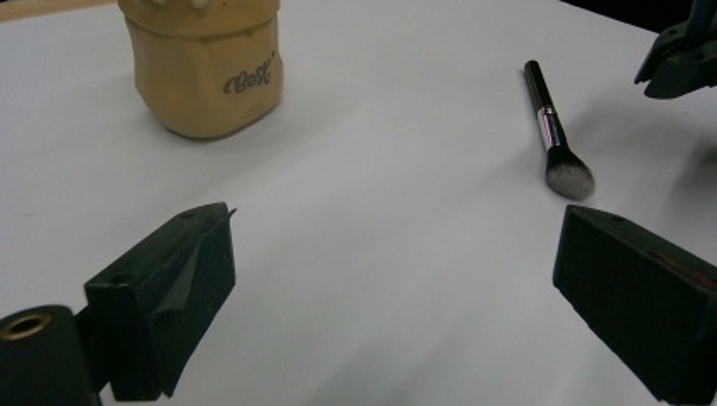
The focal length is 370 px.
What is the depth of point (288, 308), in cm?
15.1
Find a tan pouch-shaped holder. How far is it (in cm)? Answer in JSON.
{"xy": [207, 75], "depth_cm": 18.4}
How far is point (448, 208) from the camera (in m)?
0.198
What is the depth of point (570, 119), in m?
0.271
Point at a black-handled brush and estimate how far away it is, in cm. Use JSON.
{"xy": [553, 127], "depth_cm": 23.9}
